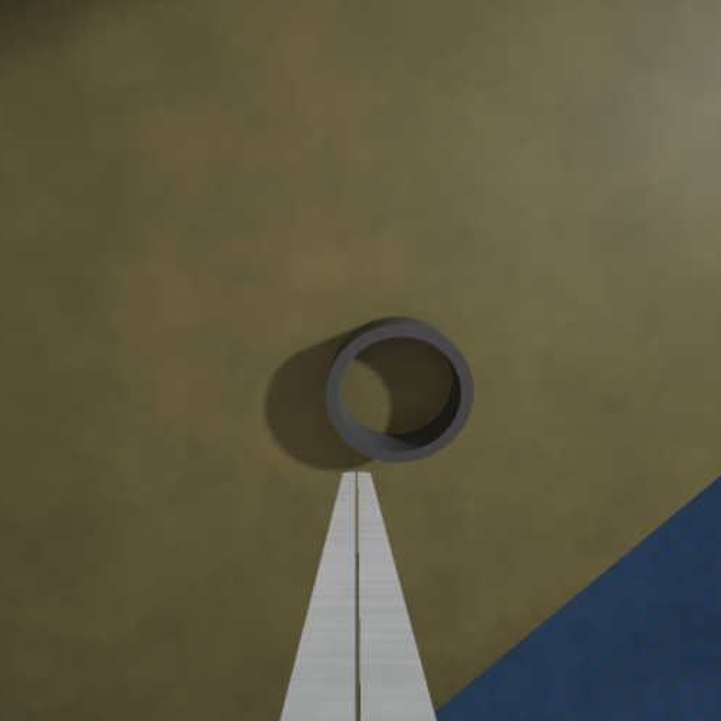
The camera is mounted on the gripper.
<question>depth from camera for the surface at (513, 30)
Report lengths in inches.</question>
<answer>about 8.6 inches</answer>
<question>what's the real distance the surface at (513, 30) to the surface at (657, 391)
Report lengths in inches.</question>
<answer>about 9.4 inches</answer>
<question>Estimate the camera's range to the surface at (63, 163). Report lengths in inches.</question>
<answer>about 9.2 inches</answer>
